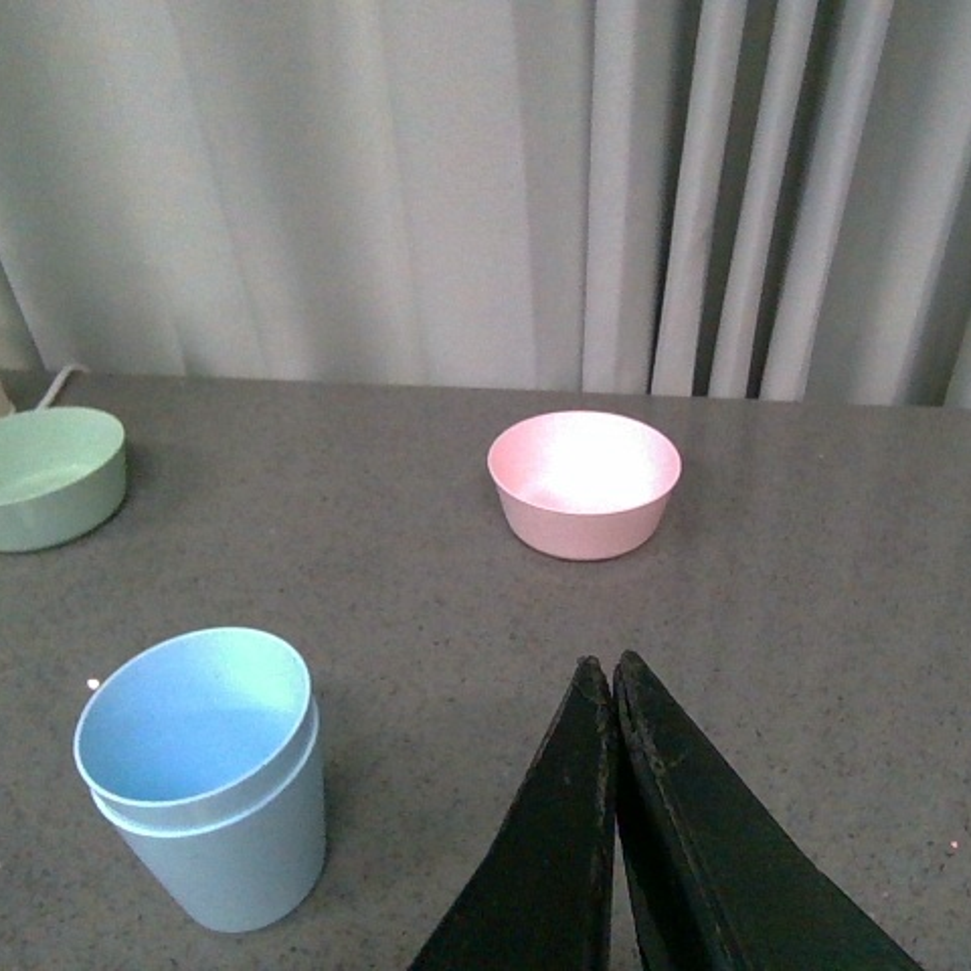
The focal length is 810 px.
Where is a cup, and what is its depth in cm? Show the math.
Position in the image: (199, 739)
Endpoints: (135, 655), (318, 876)
Size in pixels = sqrt((318 - 135)^2 + (876 - 655)^2) = 287 px
Actual size: about 11.1 cm
Distance from the camera = focal length * actual size / size in pixels = 810 * 11.1 / 287 = 31.3 cm
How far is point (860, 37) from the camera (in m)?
0.503
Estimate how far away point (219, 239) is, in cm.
64.2
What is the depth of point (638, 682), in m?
0.091
